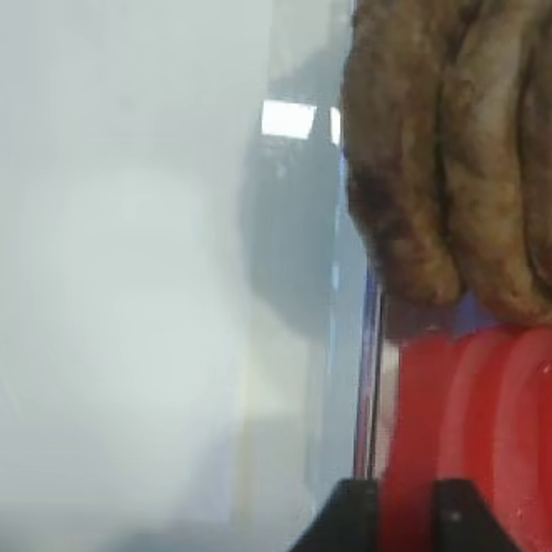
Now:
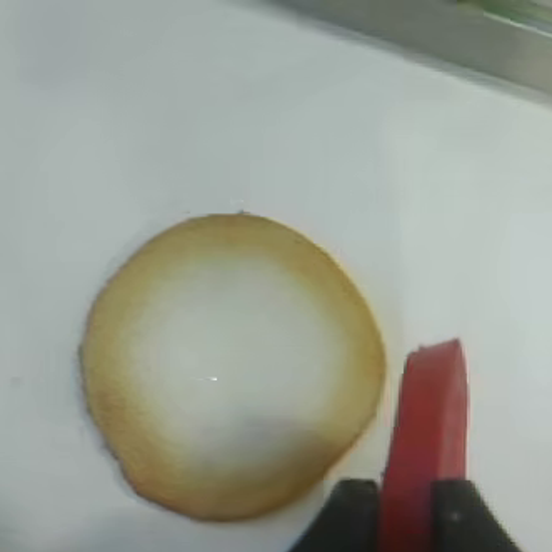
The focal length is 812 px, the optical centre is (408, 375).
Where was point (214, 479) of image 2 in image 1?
out of view
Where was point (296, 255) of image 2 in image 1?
out of view
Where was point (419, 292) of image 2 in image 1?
out of view
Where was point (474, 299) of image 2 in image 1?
out of view
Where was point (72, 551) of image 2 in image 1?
out of view
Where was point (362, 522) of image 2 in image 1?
on the gripper
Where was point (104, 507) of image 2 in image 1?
out of view
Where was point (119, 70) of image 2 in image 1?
out of view
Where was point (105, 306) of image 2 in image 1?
out of view
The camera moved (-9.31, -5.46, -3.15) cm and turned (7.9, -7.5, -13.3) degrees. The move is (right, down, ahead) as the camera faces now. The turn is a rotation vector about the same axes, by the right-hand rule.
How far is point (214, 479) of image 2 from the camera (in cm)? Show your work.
Match in image 1: out of view, so can't triangulate
Depth by eye ≈ 25.7 cm
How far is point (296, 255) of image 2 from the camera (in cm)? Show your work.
Match in image 1: out of view, so can't triangulate
Depth by eye ≈ 26.0 cm
